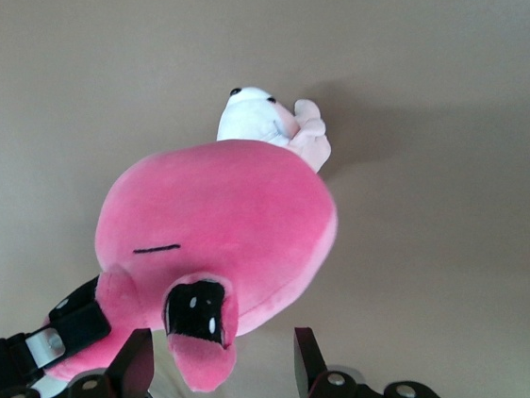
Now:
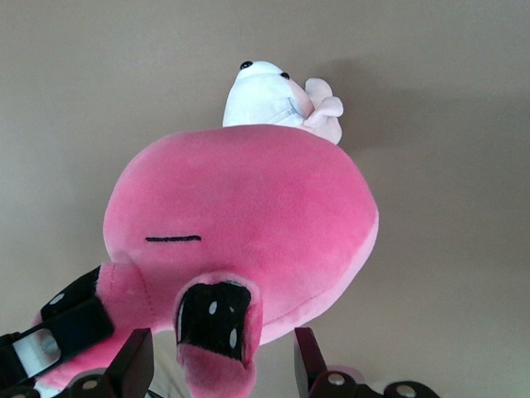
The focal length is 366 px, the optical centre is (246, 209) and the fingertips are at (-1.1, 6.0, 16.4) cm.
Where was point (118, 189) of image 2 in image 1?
[105, 210]
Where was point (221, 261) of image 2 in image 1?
[198, 264]
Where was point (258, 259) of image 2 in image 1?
[230, 259]
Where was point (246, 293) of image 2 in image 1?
[220, 288]
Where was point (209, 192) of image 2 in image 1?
[184, 206]
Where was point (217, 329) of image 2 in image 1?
[198, 319]
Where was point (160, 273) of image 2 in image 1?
[149, 279]
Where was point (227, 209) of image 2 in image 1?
[200, 219]
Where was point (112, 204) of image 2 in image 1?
[101, 223]
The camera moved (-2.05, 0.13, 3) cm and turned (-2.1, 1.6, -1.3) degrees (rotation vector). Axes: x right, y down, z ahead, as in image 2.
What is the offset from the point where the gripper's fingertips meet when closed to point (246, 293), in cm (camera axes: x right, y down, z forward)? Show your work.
In image 1: (220, 288)
Lens distortion: small
Corrected for the turn = (220, 288) rotated by (2.1, -1.6, 1.3) degrees = (208, 274)
Disparity in x = 208 - 246 = -38 px
Pixels from centre = 208 - 246 = -38 px
Depth = (focal length * move right - pixels from centre * move ahead) / disparity = (366 * (-2.05) - (-38) * 3) / (-38) = (-750.3 - (-114)) / (-38) = -636.3 / (-38) = 16.7 cm
Right of the camera = (x - centre x) * depth / focal length = (246 - 246) * 16.7 / 366 = 0.0 cm
Down from the camera = (y - centre y) * depth / focal length = (293 - 209) * 16.7 / 366 = 3.8 cm
From the fingertips = (right, down, depth) - fingertips = (0.0, 3.8, 16.7) - (-1.1, 6.0, 16.4) = (1.1, -2.2, 0.3) cm
Between the fingers? no
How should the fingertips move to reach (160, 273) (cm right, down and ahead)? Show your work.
In image 1: (149, 279)
Lens distortion: small
Corrected for the turn = (149, 279) rotated by (2.1, -1.6, 1.3) degrees = (137, 263)
Disparity in x = 137 - 160 = -23 px
Pixels from centre = 137 - 246 = -109 px
Depth = (focal length * move right - pixels from centre * move ahead) / disparity = (366 * (-2.05) - (-109) * 3) / (-23) = (-750.3 - (-327)) / (-23) = -423.3 / (-23) = 18.4 cm
Right of the camera = (x - centre x) * depth / focal length = (160 - 246) * 18.4 / 366 = -4.3 cm
Down from the camera = (y - centre y) * depth / focal length = (273 - 209) * 18.4 / 366 = 3.2 cm
From the fingertips = (right, down, depth) - fingertips = (-4.3, 3.2, 18.4) - (-1.1, 6.0, 16.4) = (-3.2, -2.8, 2.0) cm
Between the fingers? no
